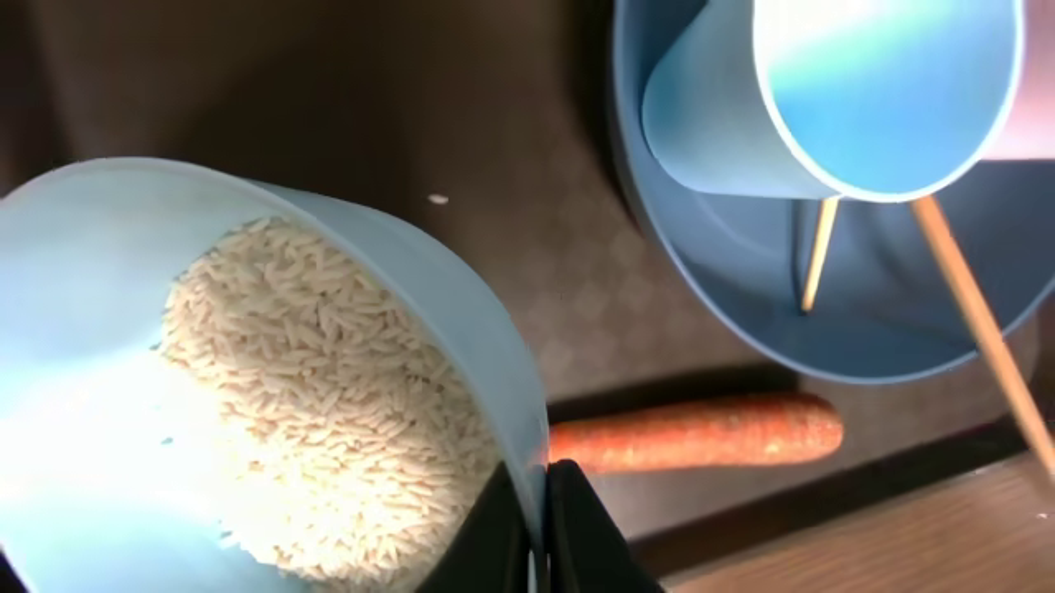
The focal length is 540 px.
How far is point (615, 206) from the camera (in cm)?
20.3
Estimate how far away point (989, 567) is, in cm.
27.1
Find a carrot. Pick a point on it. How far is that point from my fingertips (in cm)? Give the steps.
Where the fingertips would meet: at (526, 487), depth ~ 9.5 cm
Carrot: at (775, 429), depth ~ 19.8 cm
Ahead = object depth - fingertip depth = 19.8 - 9.5 = 10.3 cm
Right of the fingertips ~ 9.1 cm
Down from the fingertips ~ 1.5 cm
Straight-line distance = sqrt(ahead**2 + right**2 + down**2) = sqrt(10.3**2 + 9.1**2 + 1.5**2) = 13.8 cm
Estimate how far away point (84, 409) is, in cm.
11.2
